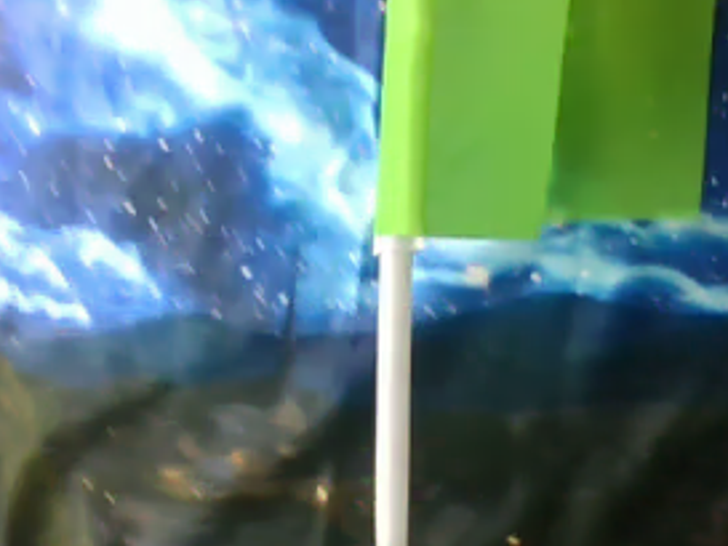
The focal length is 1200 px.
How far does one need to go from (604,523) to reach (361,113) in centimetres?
24.7

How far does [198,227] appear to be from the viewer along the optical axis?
2.047 ft

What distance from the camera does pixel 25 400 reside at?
65.8 cm

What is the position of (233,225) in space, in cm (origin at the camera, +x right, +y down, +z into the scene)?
(-6.7, -2.5, 62.1)

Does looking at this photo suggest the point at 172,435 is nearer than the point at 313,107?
No

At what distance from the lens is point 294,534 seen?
0.653 metres

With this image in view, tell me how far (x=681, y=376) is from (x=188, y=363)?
0.256 m

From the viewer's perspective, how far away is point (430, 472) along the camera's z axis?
0.634m

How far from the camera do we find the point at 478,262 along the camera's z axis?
606mm

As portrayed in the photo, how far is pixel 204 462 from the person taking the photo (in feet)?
2.137

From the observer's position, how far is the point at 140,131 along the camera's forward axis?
0.618 meters

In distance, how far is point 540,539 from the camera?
2.078 feet

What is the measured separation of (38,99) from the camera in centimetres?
62.1

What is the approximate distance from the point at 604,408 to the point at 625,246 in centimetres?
8.5

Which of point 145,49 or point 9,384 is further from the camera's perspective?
point 9,384

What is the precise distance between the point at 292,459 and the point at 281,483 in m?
0.015

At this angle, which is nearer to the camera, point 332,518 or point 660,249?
point 660,249

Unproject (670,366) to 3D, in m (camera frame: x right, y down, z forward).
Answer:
(0.155, 0.047, 0.603)

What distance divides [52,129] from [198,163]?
0.078m

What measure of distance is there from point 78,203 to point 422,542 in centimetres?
25.4

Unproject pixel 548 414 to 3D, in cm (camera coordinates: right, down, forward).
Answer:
(9.5, 7.3, 61.8)
